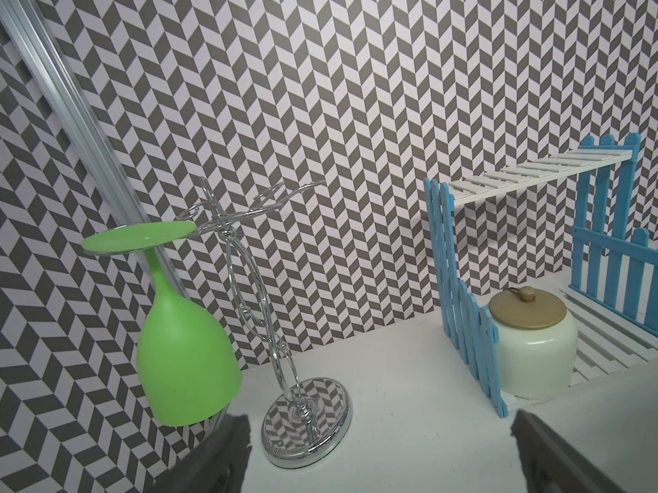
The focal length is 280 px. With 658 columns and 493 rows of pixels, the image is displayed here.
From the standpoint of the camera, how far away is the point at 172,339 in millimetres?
282

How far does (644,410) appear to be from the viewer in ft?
0.948

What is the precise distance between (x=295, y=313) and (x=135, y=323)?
0.275 meters

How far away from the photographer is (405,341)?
21.35 inches

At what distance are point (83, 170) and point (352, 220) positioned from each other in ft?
1.457

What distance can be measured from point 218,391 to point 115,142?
1.478 feet

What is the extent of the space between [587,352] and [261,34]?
70.0 centimetres

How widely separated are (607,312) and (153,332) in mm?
686

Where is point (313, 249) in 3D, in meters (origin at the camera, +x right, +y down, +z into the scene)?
(-0.026, 0.009, 0.584)

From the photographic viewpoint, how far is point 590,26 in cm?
48.1

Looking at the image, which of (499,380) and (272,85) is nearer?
(499,380)

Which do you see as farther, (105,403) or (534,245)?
(534,245)

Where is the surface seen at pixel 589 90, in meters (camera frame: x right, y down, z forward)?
(0.528, -0.301, 0.510)

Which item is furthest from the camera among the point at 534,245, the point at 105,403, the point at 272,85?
the point at 534,245

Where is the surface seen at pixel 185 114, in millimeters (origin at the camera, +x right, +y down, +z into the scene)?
(-233, -205, 515)

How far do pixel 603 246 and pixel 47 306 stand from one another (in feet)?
2.663

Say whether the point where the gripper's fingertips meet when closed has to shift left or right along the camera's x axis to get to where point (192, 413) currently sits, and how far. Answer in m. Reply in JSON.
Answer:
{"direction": "left", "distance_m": 0.145}

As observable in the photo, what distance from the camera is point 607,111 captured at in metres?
0.522

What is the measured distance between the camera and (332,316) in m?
0.625

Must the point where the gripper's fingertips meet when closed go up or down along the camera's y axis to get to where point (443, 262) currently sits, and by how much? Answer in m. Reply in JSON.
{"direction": "up", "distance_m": 0.031}

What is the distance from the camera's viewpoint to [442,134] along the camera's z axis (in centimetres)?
52.8

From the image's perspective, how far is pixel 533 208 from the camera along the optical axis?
570mm

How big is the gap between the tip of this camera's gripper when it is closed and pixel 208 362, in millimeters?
245

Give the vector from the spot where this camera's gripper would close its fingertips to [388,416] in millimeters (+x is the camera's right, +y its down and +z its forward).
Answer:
(79, 192, 316)

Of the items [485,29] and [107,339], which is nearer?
[107,339]

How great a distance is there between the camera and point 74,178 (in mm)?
484

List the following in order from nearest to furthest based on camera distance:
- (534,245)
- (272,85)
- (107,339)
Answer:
(107,339)
(272,85)
(534,245)
